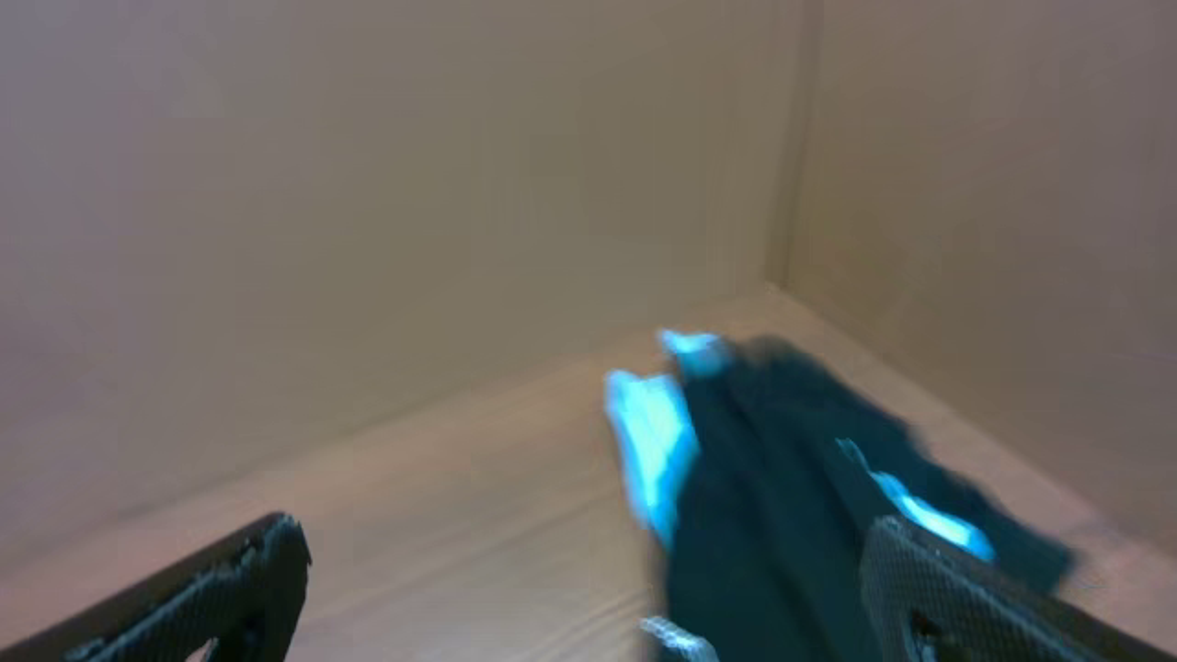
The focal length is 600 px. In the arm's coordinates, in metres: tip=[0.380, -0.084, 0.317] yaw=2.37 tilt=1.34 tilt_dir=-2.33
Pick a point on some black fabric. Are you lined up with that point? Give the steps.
Black fabric: pixel (782, 502)
Spot straight below the gripper: below the image
Gap right in the image ~ 0.133 m
Gap up in the image ~ 0.220 m
Image right, in the arm's axes = (cos(yaw), sin(yaw)) = (cos(2.37), sin(2.37)) = (-0.717, 0.697)
Image up, in the arm's axes = (-sin(yaw), cos(yaw)) = (-0.697, -0.717)
Move = gap right * image right + gap up * image up = 0.133 * (-0.717, 0.697) + 0.220 * (-0.697, -0.717) = (-0.249, -0.065) m
New position = tip + move = (0.380, -0.084) + (-0.249, -0.065) = (0.131, -0.149) m
Distance to move = sqrt((-0.249)**2 + (-0.065)**2) = 0.257 m
Lined up (within 0.02 m)? 0.257 >= 0.02, so no
